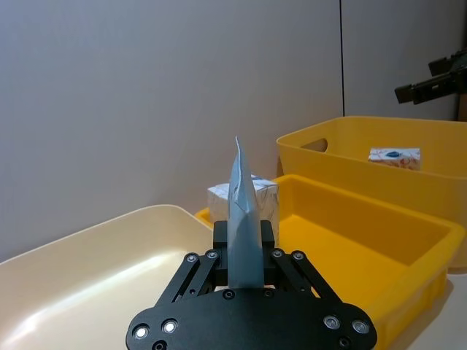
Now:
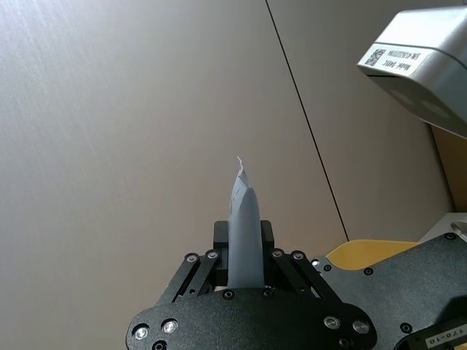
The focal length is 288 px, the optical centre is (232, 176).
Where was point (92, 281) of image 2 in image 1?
[67, 62]
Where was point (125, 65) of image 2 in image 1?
out of view
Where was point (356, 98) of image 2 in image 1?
out of view
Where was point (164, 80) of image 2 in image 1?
out of view
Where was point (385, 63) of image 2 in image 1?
moved
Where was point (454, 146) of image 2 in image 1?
out of view
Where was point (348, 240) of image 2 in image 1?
[344, 116]
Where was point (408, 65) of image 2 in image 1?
out of view
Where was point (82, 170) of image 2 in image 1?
out of view
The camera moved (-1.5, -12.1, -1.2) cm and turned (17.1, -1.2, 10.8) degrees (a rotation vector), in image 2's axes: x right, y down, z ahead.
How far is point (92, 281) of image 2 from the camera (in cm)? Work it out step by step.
Same point in image 1: (67, 62)
Lens distortion: small
Without the rotation = (67, 62) rotated by (-17.1, 1.2, -10.8) degrees = (74, 183)
Parallax in y = 183 - 281 = -98 px
Pixels from centre = 183 - 176 = 7 px
Depth = (focal length × move down - pixels from centre × move ahead) / parallax = (288 × (-12.1) - 7 × (-1.2)) / (-98) = (-3484.8 - (-8.4)) / (-98) = -3476.4 / (-98) = 35.5 cm
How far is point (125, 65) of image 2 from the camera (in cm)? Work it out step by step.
Same point in image 1: out of view, so can't triangulate
Estimated depth ≈ 40.0 cm
